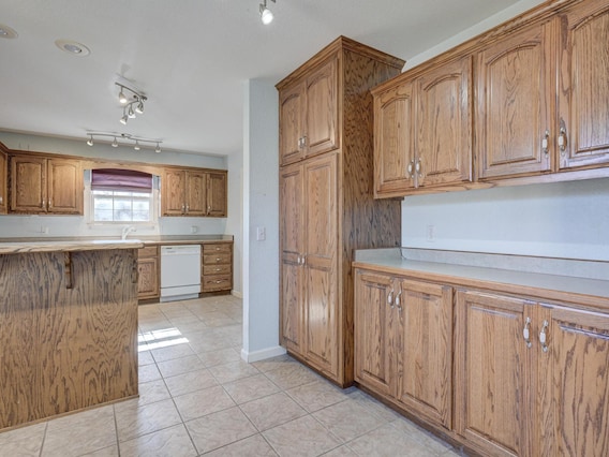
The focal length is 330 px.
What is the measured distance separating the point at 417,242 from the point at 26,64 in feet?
11.2

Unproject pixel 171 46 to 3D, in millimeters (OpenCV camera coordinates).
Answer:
(-976, -1331, 2443)

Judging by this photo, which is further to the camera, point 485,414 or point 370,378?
point 370,378

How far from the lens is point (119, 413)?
219 centimetres

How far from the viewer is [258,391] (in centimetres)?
246

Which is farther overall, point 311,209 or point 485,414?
point 311,209

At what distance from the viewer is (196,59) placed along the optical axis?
2635mm

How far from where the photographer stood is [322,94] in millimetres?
2563

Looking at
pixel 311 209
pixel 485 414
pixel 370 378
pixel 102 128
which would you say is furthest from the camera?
pixel 102 128

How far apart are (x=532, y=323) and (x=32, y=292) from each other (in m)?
2.81

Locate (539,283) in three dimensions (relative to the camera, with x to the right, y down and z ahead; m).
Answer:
(1.07, 0.25, 1.50)

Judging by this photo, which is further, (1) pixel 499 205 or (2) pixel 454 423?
(1) pixel 499 205

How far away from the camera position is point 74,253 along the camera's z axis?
2248 millimetres

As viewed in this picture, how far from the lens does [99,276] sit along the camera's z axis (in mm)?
2324

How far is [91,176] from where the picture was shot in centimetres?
519

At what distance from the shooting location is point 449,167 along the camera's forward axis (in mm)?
1969

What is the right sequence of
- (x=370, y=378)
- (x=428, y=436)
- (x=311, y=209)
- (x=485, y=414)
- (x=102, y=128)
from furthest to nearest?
(x=102, y=128), (x=311, y=209), (x=370, y=378), (x=428, y=436), (x=485, y=414)

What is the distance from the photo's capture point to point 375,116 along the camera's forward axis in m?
2.44

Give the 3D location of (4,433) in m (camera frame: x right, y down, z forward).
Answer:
(-1.78, 1.22, 2.00)

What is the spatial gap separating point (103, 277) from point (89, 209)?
3547 millimetres

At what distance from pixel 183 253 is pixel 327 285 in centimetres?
361

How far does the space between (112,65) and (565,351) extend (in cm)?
349

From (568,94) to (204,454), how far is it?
250cm
